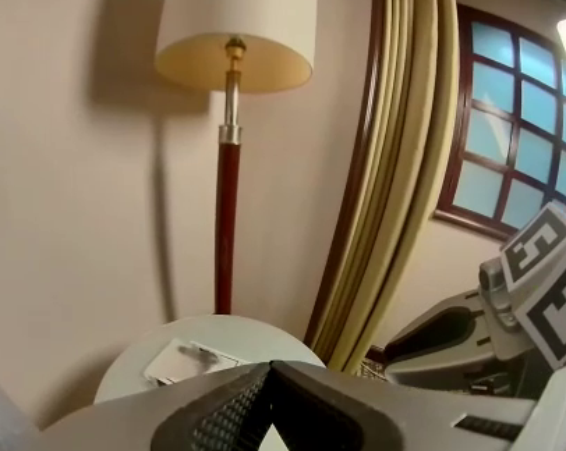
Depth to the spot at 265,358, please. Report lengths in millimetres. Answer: Close to 429 mm.
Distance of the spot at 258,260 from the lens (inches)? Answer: Roughly 38.8 in from the viewpoint.
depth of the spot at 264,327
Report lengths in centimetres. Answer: Roughly 53.3 cm.
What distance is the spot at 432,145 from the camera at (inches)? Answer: Maybe 25.7 in.
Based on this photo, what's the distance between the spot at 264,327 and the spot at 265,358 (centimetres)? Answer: About 10.8 cm apart.
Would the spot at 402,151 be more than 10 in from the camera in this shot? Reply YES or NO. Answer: YES.
